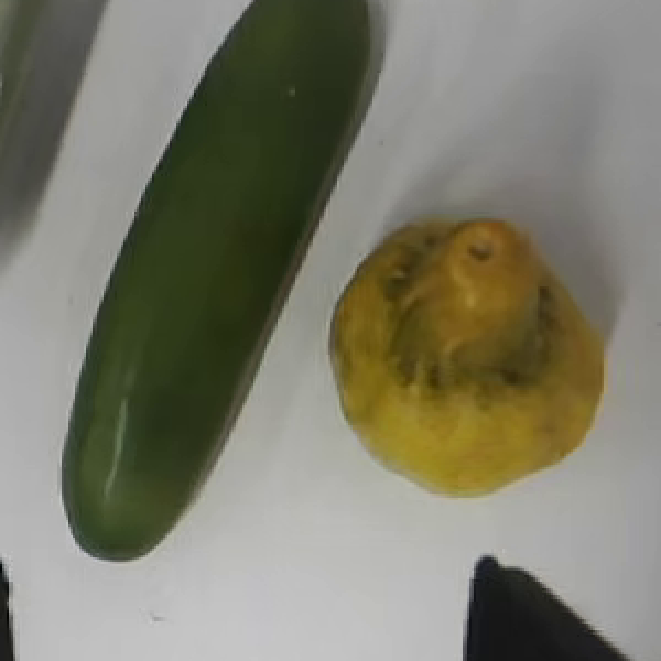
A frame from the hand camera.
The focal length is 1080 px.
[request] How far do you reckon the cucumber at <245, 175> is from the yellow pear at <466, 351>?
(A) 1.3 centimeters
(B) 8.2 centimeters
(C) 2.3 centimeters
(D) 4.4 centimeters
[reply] (B) 8.2 centimeters
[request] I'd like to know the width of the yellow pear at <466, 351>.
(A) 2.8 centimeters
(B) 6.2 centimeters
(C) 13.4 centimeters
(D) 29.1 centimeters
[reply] (B) 6.2 centimeters
